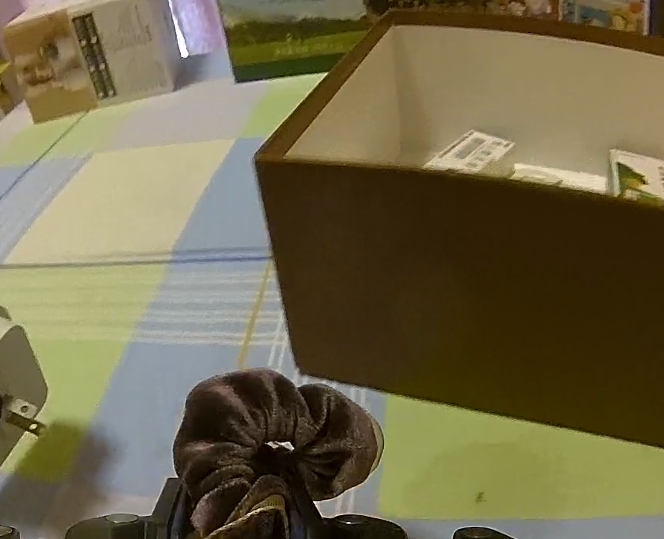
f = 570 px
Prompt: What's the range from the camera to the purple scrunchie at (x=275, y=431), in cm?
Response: Roughly 13.3 cm from the viewpoint.

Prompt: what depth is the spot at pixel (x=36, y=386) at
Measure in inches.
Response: Close to 8.6 in.

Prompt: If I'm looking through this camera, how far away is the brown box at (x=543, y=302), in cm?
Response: Roughly 20.8 cm from the viewpoint.

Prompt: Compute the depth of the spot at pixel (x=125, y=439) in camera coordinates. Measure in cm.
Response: Around 25.8 cm.

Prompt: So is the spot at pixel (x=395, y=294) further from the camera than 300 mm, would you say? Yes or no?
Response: No.

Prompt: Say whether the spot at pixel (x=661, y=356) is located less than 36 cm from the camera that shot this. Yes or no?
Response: Yes.

